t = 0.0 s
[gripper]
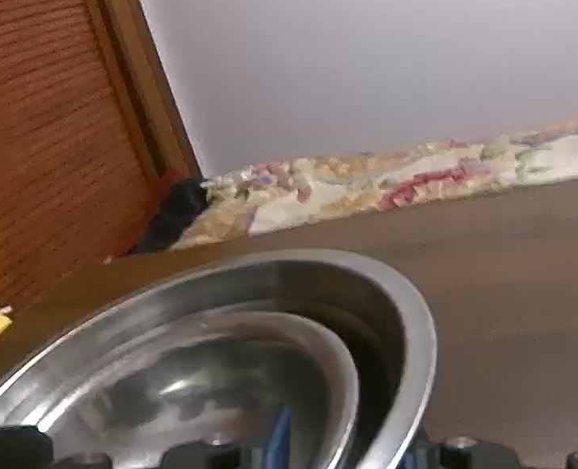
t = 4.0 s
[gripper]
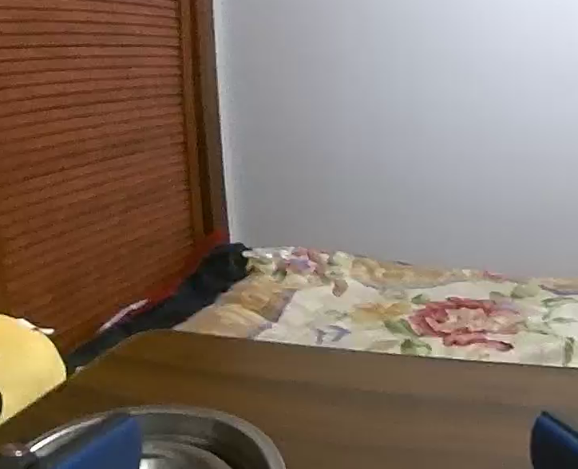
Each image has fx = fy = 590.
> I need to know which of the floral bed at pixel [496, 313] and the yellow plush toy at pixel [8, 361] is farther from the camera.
floral bed
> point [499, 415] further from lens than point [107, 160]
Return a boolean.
False
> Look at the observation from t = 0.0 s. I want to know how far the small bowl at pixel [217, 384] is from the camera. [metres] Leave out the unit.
0.20
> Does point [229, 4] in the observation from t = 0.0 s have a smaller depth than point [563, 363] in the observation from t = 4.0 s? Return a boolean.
False
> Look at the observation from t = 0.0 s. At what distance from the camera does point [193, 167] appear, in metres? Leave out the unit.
2.67
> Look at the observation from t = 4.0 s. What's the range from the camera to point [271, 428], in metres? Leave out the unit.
0.48
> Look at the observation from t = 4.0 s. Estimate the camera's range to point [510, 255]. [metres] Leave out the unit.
2.25
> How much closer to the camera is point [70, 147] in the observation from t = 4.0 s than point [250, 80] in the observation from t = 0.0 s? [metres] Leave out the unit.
1.26
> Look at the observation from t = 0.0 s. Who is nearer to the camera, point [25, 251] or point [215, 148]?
point [25, 251]
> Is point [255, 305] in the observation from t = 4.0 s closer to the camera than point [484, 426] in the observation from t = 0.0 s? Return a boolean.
False
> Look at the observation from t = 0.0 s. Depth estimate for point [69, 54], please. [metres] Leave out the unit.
1.35
